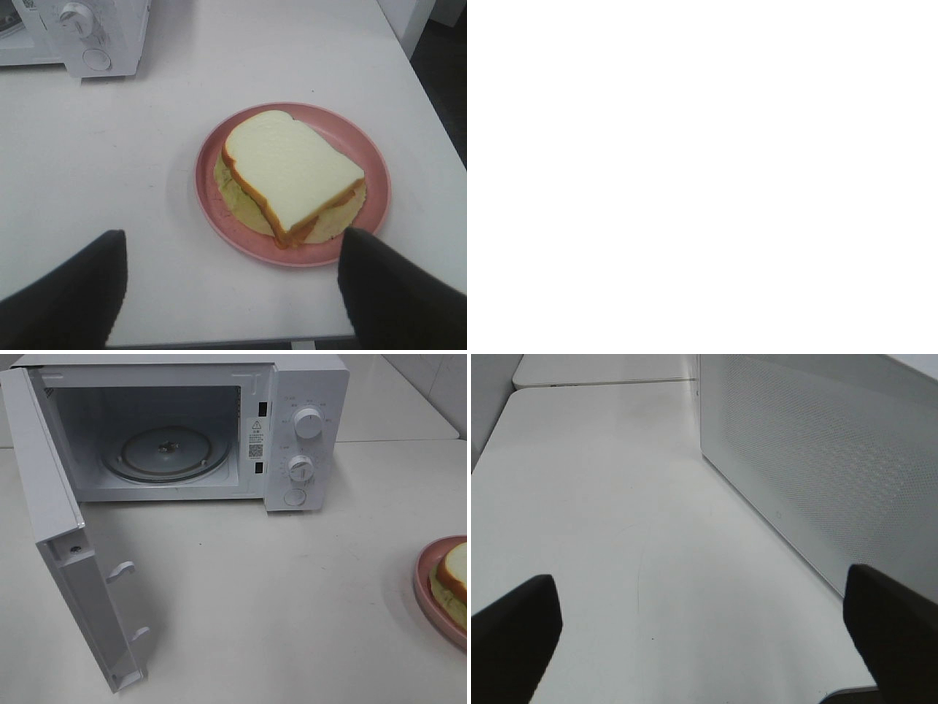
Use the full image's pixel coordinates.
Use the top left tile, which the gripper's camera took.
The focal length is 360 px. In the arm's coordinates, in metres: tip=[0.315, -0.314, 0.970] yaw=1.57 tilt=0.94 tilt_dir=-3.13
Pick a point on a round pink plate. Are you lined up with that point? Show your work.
Round pink plate: at (220, 211)
Where the gripper would land if lowered vertically: (232, 345)
Gap right in the image ≈ -0.013 m
Gap up in the image ≈ 0.131 m
Image right, in the arm's axes = (cos(yaw), sin(yaw)) = (cos(1.57), sin(1.57)) = (0.001, 1.000)
Image up, in the arm's axes = (-sin(yaw), cos(yaw)) = (-1.000, 0.001)
Move = gap right × image right + gap up × image up = -0.013 × (0.001, 1.000) + 0.131 × (-1.000, 0.001) = (-0.131, -0.013) m
Target = tip + move = (0.315, -0.314) + (-0.131, -0.013) = (0.184, -0.327) m
Length of the move = √((-0.131)² + (-0.013)²) = 0.132 m
Lined up (within 0.02 m)? 0.132 ≥ 0.02, so no
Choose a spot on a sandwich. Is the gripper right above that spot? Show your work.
Sandwich: at (292, 171)
Where the gripper would land if lowered vertically: (232, 345)
Gap right in the image ≈ 0.061 m
Gap up in the image ≈ 0.152 m
Image right, in the arm's axes = (cos(yaw), sin(yaw)) = (cos(1.57), sin(1.57)) = (0.001, 1.000)
Image up, in the arm's axes = (-sin(yaw), cos(yaw)) = (-1.000, 0.001)
Move = gap right × image right + gap up × image up = 0.061 × (0.001, 1.000) + 0.152 × (-1.000, 0.001) = (-0.152, 0.061) m
Target = tip + move = (0.315, -0.314) + (-0.152, 0.061) = (0.163, -0.253) m
Length of the move = √((-0.152)² + 0.061²) = 0.164 m
Lined up (within 0.02 m)? 0.164 ≥ 0.02, so no
